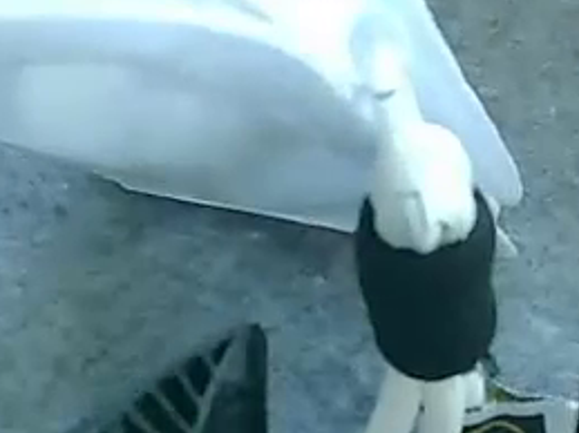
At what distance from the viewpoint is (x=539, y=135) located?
31.0 cm

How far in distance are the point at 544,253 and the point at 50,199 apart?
5.86 inches

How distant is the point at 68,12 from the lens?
0.393ft

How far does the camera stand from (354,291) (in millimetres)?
275

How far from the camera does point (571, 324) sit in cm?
26.0

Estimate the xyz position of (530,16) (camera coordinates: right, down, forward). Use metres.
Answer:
(0.086, -0.071, 0.352)

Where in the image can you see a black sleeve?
(428, 282)

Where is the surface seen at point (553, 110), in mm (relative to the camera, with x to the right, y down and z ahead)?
(84, -34, 317)

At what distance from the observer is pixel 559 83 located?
325 millimetres

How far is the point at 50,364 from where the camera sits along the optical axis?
26.9 cm

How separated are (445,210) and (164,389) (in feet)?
0.125

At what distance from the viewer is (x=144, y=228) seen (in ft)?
0.985

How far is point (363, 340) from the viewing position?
263 millimetres
